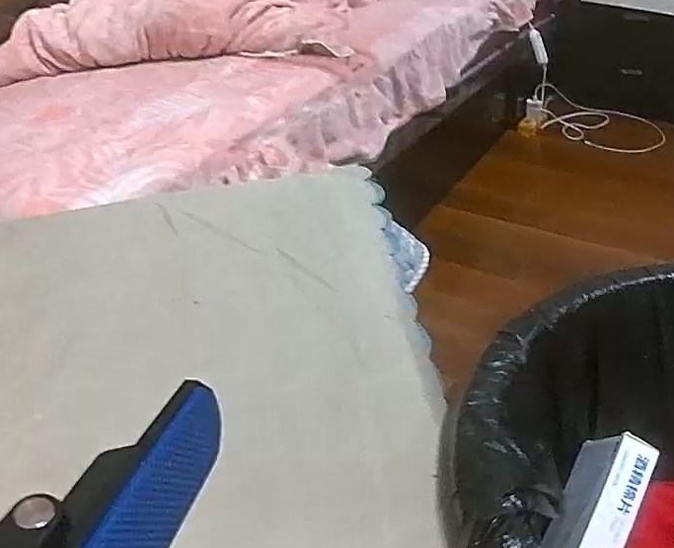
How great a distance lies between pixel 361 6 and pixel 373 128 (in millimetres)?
390

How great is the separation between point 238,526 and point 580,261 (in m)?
1.095

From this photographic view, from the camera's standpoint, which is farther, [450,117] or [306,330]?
[450,117]

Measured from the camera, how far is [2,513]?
0.305 meters

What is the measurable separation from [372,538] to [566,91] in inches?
74.25

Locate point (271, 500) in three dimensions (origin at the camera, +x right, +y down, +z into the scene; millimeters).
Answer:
(-38, 120, 308)

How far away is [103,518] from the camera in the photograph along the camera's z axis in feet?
0.263

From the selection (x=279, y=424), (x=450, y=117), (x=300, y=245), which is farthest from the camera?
(x=450, y=117)

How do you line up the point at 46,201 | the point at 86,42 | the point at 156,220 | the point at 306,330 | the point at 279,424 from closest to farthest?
the point at 279,424 < the point at 306,330 < the point at 156,220 < the point at 46,201 < the point at 86,42

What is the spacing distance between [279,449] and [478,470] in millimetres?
117

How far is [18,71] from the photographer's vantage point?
1149 mm

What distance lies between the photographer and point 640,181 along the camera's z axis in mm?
1437

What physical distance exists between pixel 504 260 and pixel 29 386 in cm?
104.8

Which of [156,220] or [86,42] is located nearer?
[156,220]

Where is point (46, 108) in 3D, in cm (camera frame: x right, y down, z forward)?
(-54.9, -28.2, 99.8)

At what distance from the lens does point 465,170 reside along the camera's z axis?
153.6 centimetres

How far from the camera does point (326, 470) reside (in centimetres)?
31.9

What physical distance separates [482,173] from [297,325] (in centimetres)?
124.2

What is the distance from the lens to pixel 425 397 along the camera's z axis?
1.163ft

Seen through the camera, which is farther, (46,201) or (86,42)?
(86,42)

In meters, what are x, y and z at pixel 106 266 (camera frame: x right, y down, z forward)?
(-0.202, -0.003, 0.500)

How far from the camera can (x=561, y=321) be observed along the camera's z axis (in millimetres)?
360

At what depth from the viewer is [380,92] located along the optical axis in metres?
1.137
